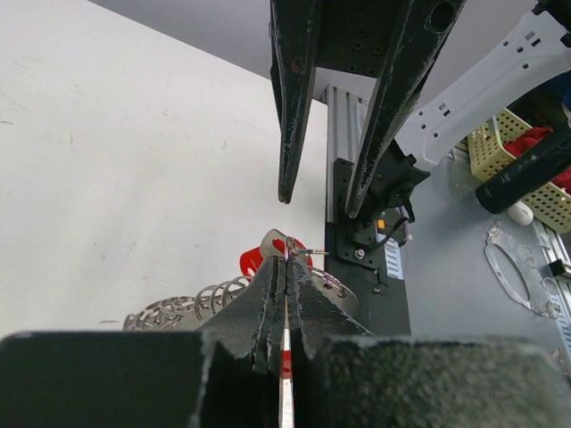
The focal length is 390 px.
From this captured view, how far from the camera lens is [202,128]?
0.57 meters

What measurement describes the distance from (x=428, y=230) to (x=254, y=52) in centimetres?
45.0

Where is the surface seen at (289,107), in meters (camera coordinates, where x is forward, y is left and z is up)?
(0.157, -0.002, 0.043)

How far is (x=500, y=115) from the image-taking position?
2.896 ft

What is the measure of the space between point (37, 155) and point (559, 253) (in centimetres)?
95.4

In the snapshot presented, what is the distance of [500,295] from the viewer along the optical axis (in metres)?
0.65

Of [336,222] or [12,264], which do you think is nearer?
[12,264]

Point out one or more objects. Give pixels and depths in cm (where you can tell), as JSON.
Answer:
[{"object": "wire", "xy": [292, 252]}, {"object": "yellow basket", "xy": [558, 207], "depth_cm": 81.4}]

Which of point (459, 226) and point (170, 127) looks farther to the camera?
point (459, 226)

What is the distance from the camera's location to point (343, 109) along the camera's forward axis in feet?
2.47

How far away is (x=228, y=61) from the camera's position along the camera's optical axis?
0.73 m

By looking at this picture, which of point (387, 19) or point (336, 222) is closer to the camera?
point (387, 19)

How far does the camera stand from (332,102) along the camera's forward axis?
0.75 m

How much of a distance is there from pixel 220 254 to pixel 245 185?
120mm

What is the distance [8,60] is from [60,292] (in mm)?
327

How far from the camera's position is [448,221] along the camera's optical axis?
701 millimetres

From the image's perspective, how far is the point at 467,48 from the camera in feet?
2.40

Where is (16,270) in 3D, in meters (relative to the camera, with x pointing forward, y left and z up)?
(0.367, 0.256, -0.054)
